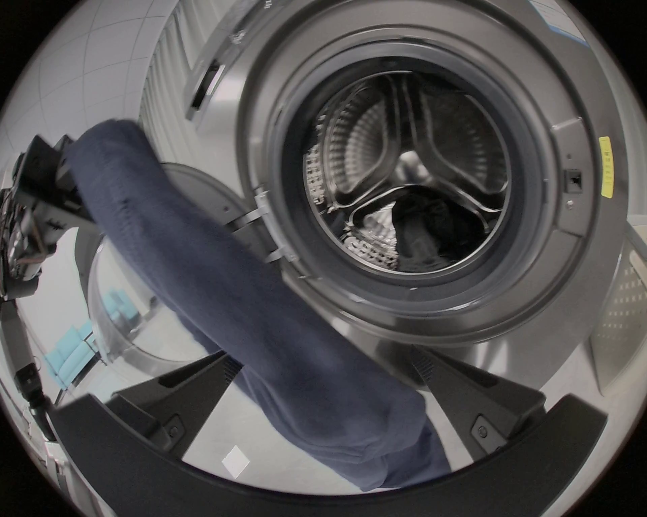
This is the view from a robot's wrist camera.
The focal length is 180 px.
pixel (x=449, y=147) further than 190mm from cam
yep
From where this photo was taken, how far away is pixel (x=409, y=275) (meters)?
0.290m
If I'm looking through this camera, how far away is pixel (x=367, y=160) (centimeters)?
42.1cm
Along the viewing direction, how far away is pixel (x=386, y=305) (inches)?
10.3in
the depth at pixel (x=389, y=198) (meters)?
0.435m
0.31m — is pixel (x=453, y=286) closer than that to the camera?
yep
